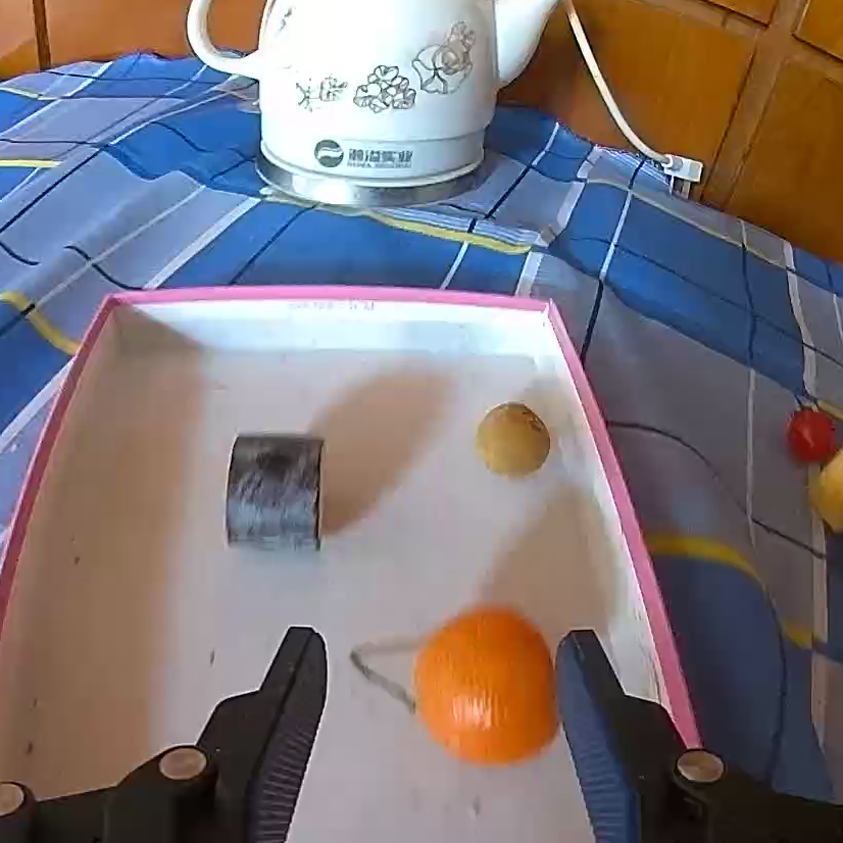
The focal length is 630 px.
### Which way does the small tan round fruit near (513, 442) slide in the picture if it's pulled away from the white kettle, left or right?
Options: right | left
right

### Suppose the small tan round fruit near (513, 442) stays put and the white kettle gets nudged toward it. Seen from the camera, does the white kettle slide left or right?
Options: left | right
right

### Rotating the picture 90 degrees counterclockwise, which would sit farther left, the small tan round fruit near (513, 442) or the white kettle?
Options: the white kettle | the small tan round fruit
the white kettle

